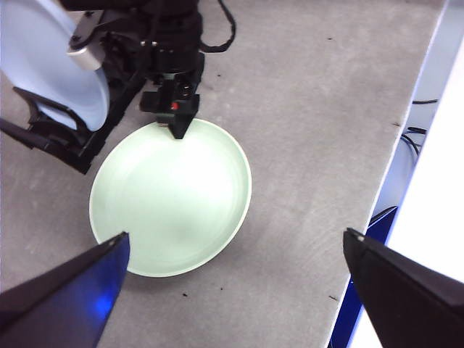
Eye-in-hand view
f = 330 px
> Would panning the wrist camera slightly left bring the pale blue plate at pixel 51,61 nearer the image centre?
Yes
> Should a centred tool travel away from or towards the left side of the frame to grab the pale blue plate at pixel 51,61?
Towards
